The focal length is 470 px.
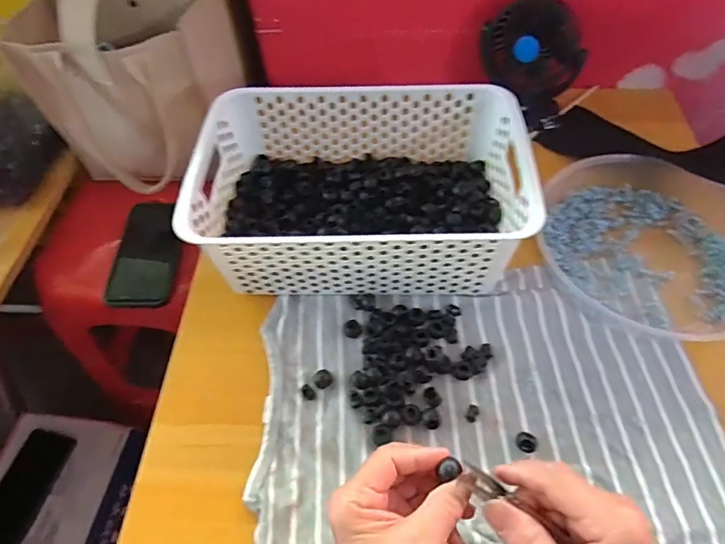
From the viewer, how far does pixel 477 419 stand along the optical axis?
40.6 cm

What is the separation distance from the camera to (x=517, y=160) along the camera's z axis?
0.44m

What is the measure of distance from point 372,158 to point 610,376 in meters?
0.34

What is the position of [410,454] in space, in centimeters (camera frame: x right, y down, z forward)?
(3.1, 11.9, 30.5)

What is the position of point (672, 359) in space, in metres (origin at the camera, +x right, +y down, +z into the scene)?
(0.285, 0.081, 0.430)

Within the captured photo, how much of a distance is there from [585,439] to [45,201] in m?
0.70

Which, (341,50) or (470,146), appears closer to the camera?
(470,146)

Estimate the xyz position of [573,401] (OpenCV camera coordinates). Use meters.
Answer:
(0.186, 0.114, 0.412)

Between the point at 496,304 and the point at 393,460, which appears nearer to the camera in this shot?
the point at 393,460

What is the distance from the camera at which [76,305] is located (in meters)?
0.63

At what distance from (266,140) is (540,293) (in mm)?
342

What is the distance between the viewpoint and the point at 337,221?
46.8 cm

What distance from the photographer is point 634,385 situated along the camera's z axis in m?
0.42

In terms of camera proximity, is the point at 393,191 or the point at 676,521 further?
the point at 393,191

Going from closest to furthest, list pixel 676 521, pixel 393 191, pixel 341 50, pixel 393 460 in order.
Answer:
pixel 393 460 < pixel 676 521 < pixel 393 191 < pixel 341 50

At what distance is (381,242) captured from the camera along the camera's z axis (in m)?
0.39

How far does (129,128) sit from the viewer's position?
59.8 centimetres

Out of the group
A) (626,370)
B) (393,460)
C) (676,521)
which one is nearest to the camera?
(393,460)

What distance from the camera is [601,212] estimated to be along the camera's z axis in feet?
1.71

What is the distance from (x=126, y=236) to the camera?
621mm

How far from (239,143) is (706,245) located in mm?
511

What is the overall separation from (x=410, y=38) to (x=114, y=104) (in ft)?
1.29

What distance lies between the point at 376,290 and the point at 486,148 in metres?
0.21
